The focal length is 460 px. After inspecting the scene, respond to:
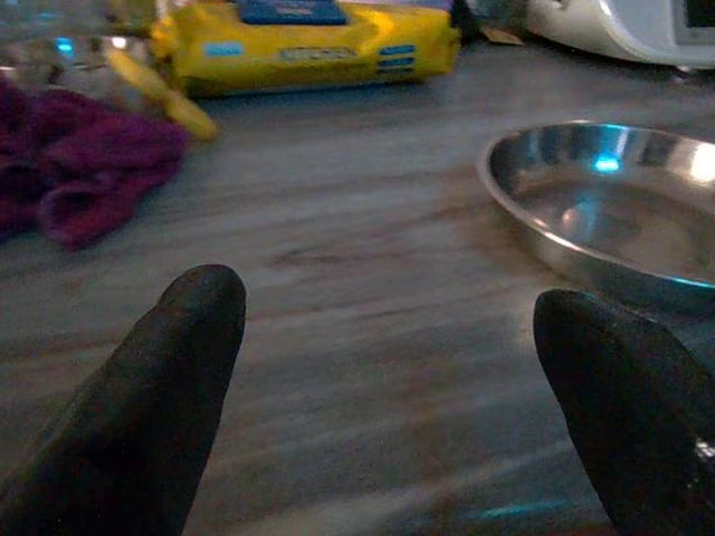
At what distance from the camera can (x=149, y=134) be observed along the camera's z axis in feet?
0.754

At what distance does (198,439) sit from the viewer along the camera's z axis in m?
0.074

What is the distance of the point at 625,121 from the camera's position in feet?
1.097

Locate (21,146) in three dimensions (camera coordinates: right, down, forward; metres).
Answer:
(-0.163, -0.058, 0.212)

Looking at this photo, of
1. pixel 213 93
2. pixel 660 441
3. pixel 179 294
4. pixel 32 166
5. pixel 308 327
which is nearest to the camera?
pixel 660 441

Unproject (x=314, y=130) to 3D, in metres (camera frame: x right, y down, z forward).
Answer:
(-0.035, -0.096, 0.313)

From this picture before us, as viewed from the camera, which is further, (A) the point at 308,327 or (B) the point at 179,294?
(A) the point at 308,327

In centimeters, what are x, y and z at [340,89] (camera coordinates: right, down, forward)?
(-2.1, -15.2, 38.3)

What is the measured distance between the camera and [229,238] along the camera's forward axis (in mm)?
211

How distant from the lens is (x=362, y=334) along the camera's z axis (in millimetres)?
163

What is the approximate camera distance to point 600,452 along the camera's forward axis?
75 millimetres

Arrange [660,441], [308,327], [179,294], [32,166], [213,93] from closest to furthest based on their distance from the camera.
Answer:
[660,441] < [179,294] < [308,327] < [32,166] < [213,93]

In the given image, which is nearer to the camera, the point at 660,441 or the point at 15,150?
the point at 660,441

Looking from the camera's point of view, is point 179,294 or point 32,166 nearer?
point 179,294

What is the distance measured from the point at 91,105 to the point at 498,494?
285mm

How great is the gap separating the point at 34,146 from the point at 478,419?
0.768 feet

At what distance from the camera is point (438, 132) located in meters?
0.310

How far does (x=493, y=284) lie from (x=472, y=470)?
0.267 feet

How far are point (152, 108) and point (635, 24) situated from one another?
436mm

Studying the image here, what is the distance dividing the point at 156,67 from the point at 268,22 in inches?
3.73

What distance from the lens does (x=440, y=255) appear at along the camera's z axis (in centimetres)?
20.0

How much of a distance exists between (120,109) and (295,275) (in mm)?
168

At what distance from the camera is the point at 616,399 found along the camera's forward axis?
7.1 cm
